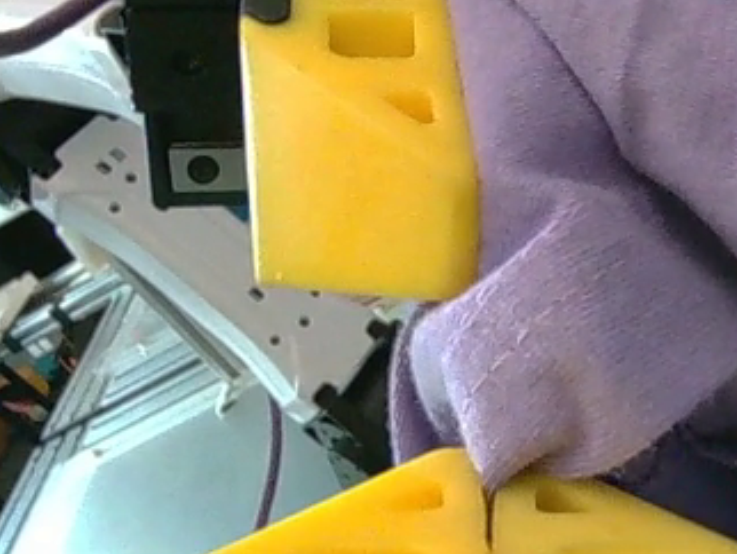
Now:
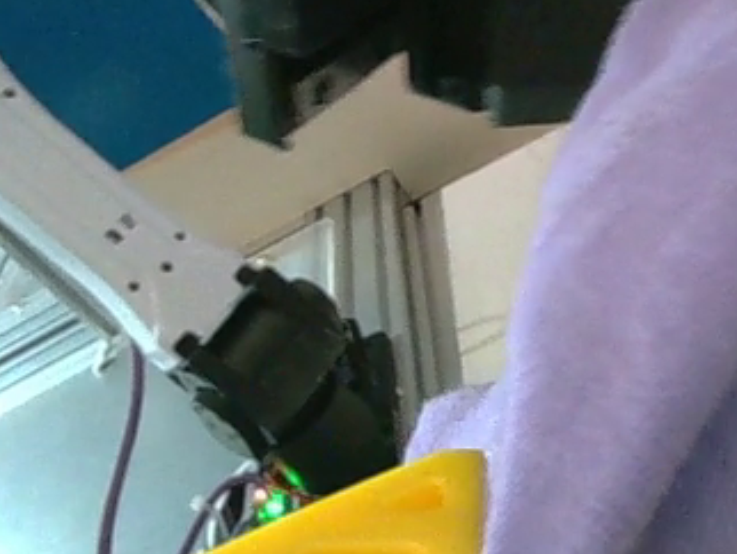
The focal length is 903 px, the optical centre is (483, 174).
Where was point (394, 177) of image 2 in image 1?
hidden
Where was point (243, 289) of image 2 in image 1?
[374, 341]
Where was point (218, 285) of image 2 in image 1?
[351, 337]
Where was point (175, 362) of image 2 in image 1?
[313, 414]
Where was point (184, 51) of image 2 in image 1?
hidden
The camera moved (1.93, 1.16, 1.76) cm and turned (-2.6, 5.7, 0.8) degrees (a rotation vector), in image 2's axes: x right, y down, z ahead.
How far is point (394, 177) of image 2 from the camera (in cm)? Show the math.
Match in image 1: hidden, so can't triangulate
Depth: about 81.2 cm
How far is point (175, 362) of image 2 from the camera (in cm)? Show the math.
Match in image 1: (313, 414)
Lens distortion: small
Corrected for the turn = (313, 414) rotated by (2.6, -5.7, -0.8) degrees = (224, 379)
Disparity in x = 224 - 175 = 49 px
Pixels from centre = 224 - 483 = -259 px
Depth = (focal length * move right - pixels from centre * move ahead) / disparity = (903 * 1.93 - (-259) * 1.76) / 49 = (1742.79 - (-455.84)) / 49 = 2198.63 / 49 = 44.9 cm
